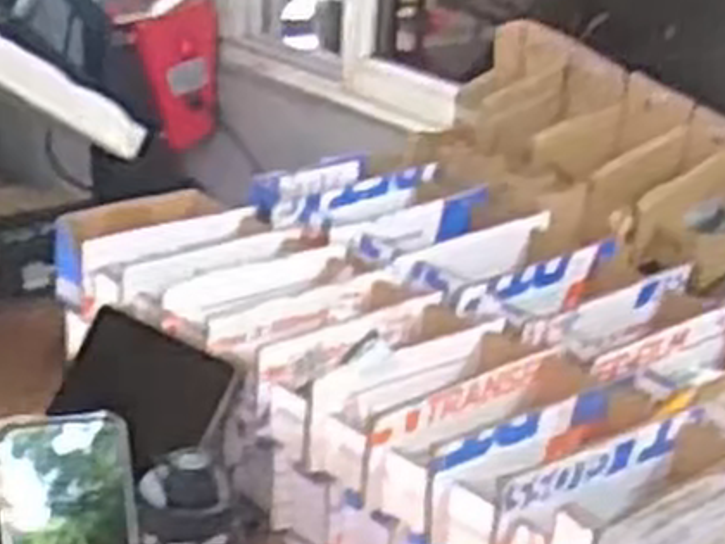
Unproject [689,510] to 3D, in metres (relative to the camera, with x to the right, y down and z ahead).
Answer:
(0.202, 0.147, 0.834)

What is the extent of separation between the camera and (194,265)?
3.812 feet

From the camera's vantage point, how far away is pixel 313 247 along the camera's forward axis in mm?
1208

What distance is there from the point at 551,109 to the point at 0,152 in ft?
4.88

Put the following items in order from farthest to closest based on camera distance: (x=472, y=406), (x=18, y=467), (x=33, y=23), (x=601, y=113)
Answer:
(x=33, y=23) → (x=601, y=113) → (x=472, y=406) → (x=18, y=467)

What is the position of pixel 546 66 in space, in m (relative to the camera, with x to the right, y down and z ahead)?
(0.202, -0.224, 1.530)

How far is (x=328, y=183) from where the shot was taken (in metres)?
1.37

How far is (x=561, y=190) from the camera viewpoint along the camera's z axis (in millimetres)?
1369

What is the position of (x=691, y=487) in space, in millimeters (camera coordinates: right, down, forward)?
(203, 133, 836)

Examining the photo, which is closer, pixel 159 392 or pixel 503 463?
pixel 503 463

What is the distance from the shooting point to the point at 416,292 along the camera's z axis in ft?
3.71

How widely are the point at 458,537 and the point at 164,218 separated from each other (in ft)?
1.71

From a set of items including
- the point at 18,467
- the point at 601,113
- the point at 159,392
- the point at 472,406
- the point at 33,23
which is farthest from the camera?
the point at 33,23

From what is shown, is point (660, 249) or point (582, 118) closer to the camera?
point (660, 249)

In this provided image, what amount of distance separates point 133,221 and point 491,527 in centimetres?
54.7

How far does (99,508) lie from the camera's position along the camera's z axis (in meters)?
0.87

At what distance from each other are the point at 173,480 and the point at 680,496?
0.33m

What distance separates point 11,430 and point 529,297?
460mm

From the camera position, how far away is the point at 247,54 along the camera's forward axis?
210.9 centimetres

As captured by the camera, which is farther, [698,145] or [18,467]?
[698,145]

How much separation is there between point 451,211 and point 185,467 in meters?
0.47

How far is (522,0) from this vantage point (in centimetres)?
223.0

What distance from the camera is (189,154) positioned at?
7.026 ft
